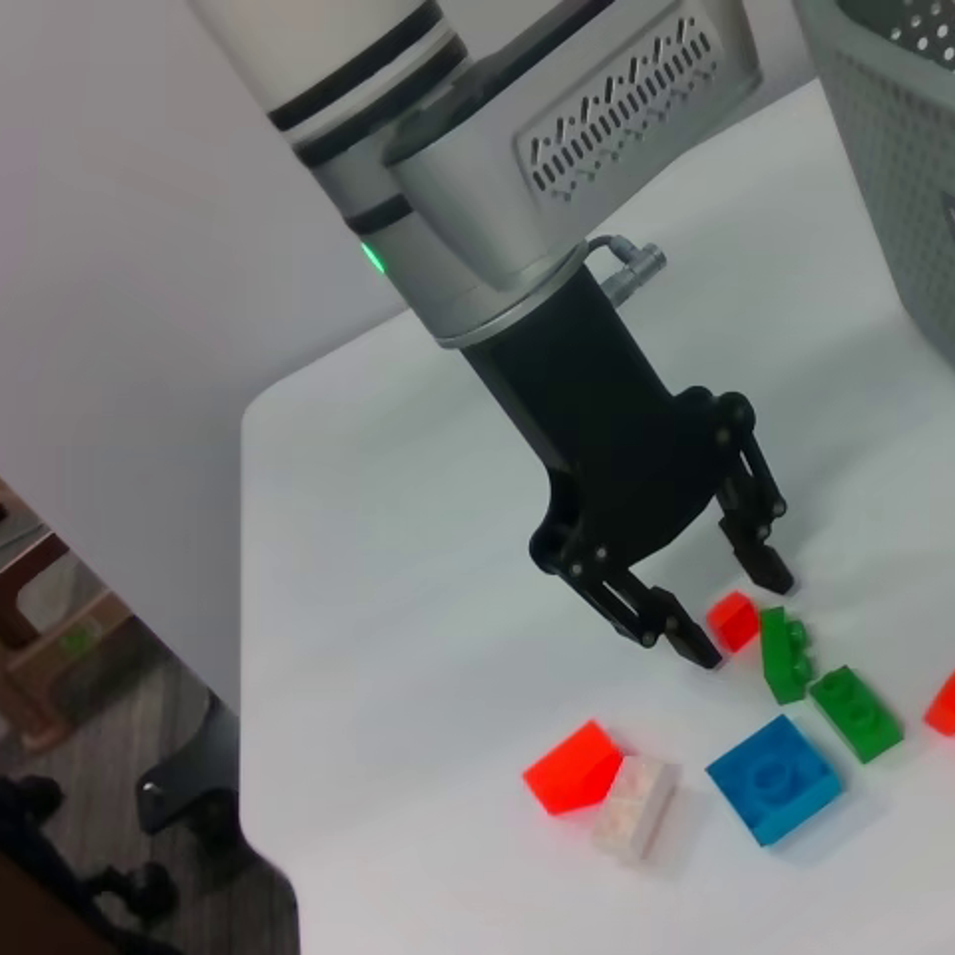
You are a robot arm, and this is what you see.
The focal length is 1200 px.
In this image, is the small red block narrower than 3 cm? (yes/no)
Answer:
Yes.
